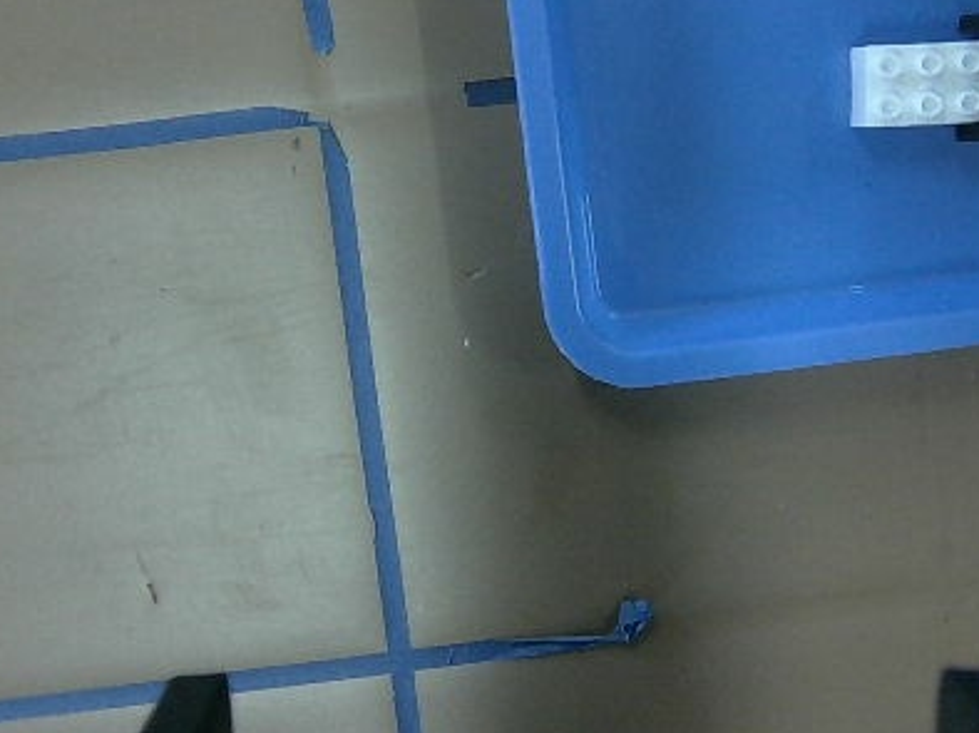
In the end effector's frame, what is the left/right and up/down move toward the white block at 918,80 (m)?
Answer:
You'd move 0.150 m to the right and 0.098 m up.
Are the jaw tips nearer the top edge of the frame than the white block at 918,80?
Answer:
No.
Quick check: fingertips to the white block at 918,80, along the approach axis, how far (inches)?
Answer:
Around 12.2 in to go.
